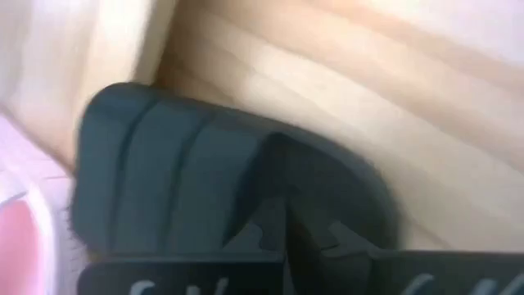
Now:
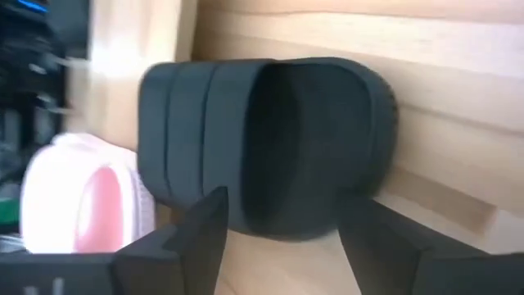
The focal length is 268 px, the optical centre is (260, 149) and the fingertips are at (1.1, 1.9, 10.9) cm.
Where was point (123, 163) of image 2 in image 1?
[44, 193]
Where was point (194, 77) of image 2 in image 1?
[169, 124]
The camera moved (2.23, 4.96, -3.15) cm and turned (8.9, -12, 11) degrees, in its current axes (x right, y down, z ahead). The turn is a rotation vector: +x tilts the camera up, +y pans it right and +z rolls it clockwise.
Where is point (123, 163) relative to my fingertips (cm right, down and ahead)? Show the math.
Match in image 1: (44, 193)
Lens distortion: small
Without the rotation = (44, 193) rotated by (-8.9, 12, -11) degrees = (131, 261)
Parallax in y = 261 - 163 = 98 px
Pixels from centre = 261 - 149 = 112 px
Depth = (focal length × move down - pixels from centre × move ahead) / parallax = (268 × 4.96 - 112 × (-3.15)) / 98 = (1329.28 - (-352.8)) / 98 = 1682.08 / 98 = 17.2 cm
Right of the camera ≈ -9.0 cm
Down from the camera ≈ 0.9 cm
From the fingertips = (right, down, depth) - fingertips = (-9.0, 0.9, 17.2) - (1.1, 1.9, 10.9) = (-10.1, -1.0, 6.3) cm
Between the fingers? no
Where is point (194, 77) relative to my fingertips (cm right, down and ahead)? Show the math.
Match in image 1: (169, 124)
Lens distortion: small
Without the rotation = (169, 124) rotated by (-8.9, 12, -11) degrees = (229, 178)
Parallax in y = 178 - 77 = 101 px
Pixels from centre = 178 - 149 = 29 px
Depth = (focal length × move down - pixels from centre × move ahead) / parallax = (268 × 4.96 - 29 × (-3.15)) / 101 = (1329.28 - (-91.35)) / 101 = 1420.63 / 101 = 14.1 cm
Right of the camera = (x - centre x) × depth / focal length = (194 - 260) × 14.1 / 268 = -3.5 cm
Down from the camera = (y - centre y) × depth / focal length = (77 - 149) × 14.1 / 268 = -3.8 cm
From the fingertips = (right, down, depth) - fingertips = (-3.5, -3.8, 14.1) - (1.1, 1.9, 10.9) = (-4.6, -5.7, 3.2) cm
Between the fingers? no
